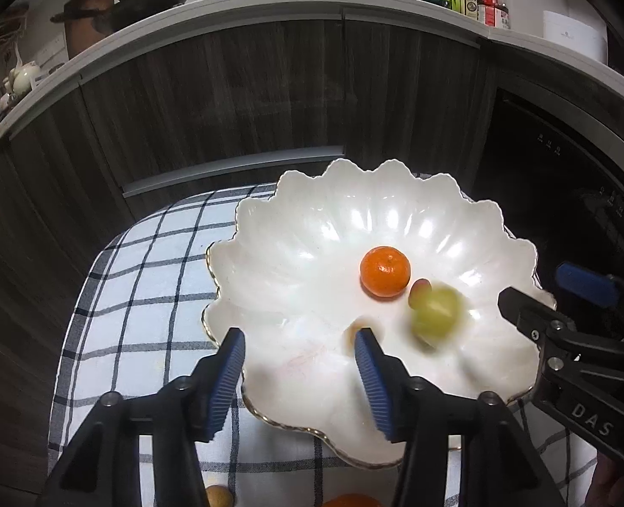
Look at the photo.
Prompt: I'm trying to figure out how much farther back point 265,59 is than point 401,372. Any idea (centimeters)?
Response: 33.0

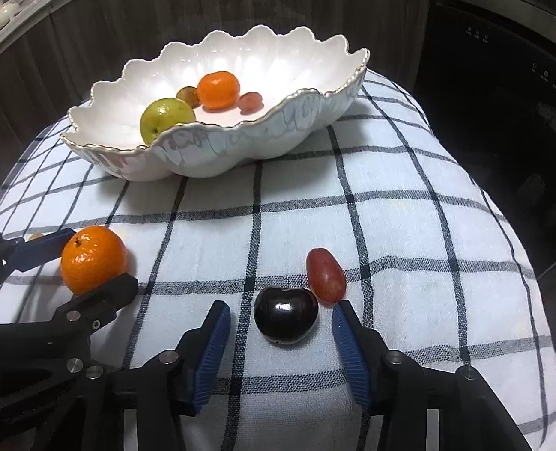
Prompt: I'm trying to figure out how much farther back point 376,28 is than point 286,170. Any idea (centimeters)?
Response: 32.3

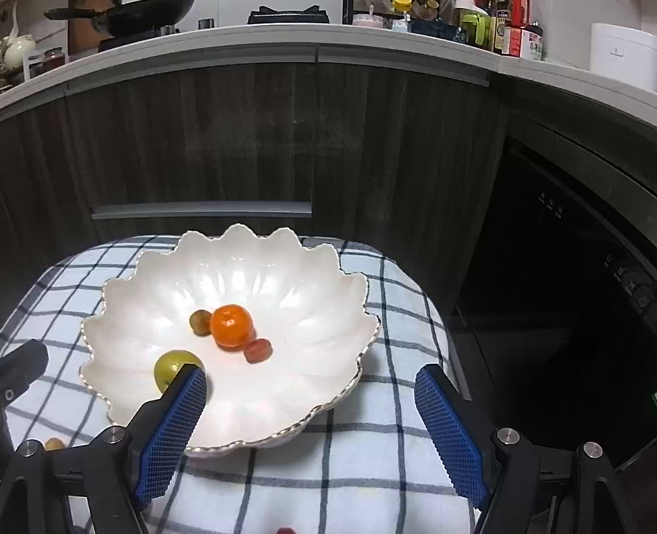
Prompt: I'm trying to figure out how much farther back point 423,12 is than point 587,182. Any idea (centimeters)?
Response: 35.3

